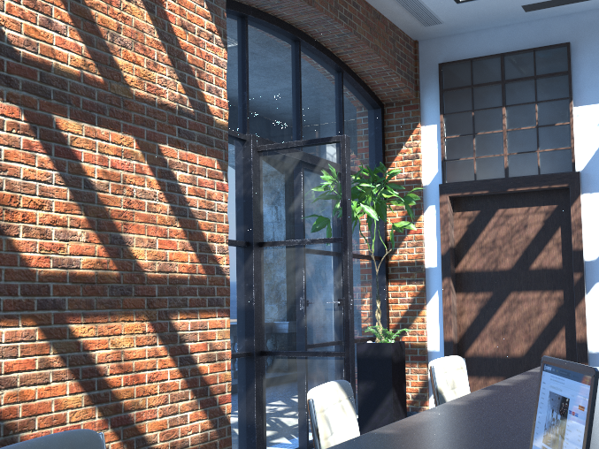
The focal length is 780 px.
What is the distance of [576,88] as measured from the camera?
756 cm

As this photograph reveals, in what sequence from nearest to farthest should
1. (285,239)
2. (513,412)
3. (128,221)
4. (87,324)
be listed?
(513,412) < (87,324) < (128,221) < (285,239)

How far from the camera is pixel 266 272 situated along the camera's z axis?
19.8ft

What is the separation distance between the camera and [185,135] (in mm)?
4638

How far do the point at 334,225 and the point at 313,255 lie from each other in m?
0.28

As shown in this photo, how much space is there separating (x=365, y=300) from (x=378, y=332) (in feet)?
4.32

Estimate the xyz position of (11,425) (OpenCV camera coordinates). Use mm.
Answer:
(-1241, 870, 3400)

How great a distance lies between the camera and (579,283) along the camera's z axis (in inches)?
288

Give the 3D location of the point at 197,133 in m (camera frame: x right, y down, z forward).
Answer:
(-0.61, -0.54, 4.75)

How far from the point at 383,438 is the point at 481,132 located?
236 inches

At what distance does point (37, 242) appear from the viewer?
3.60m

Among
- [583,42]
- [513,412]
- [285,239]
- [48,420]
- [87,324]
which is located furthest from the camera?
[583,42]

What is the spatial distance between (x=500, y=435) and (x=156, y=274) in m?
2.41

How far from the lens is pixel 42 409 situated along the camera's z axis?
140 inches

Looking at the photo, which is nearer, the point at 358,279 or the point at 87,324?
the point at 87,324

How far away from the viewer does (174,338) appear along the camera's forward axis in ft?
14.5

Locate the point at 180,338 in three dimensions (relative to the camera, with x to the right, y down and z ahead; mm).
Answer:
(-674, 648, 4469)

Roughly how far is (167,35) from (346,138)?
66.6 inches

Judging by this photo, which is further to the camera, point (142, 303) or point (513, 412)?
point (142, 303)

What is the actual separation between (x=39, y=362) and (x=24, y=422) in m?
0.27

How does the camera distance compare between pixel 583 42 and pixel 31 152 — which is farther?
pixel 583 42

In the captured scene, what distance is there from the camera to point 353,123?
7932mm

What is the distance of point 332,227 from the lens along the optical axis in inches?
228
